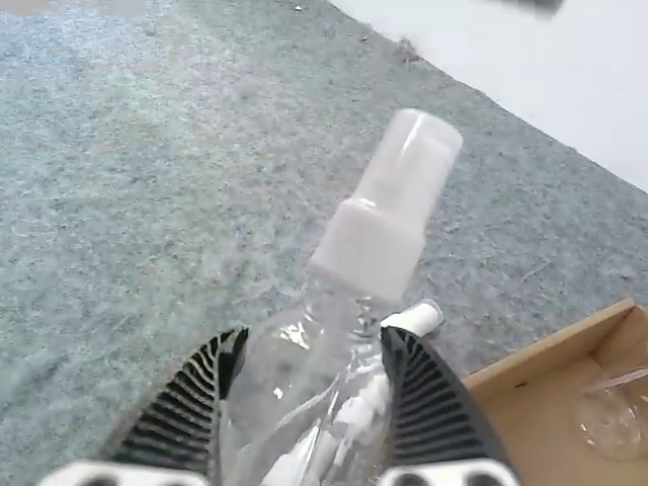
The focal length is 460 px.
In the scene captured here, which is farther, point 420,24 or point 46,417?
point 420,24

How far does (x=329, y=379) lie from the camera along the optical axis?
13.0cm

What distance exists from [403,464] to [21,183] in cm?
31.1

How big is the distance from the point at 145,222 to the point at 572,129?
1.197ft

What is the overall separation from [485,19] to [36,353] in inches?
17.29

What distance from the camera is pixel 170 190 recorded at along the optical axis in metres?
0.304

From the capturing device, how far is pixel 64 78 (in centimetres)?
36.4

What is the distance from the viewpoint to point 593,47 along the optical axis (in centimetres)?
37.8

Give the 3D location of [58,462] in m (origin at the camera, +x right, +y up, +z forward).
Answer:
(-0.123, -0.098, 0.203)

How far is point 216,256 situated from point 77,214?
0.092 metres

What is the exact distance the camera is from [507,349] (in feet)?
0.871

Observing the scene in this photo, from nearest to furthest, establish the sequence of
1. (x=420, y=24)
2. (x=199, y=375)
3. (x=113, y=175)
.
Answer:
(x=199, y=375) < (x=113, y=175) < (x=420, y=24)

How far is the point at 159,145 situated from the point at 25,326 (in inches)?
5.88

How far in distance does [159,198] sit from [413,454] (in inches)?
10.16

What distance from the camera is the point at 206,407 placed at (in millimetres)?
96

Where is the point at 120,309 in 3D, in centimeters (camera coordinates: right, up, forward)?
(-11.6, -3.6, 25.1)

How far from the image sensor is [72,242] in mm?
272

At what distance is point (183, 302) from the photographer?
0.845 ft

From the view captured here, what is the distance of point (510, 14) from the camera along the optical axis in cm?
41.2

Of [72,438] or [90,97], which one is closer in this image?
[72,438]

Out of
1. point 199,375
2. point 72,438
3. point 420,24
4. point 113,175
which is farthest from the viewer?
point 420,24

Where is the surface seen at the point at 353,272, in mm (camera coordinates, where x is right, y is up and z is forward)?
(6, -8, 126)
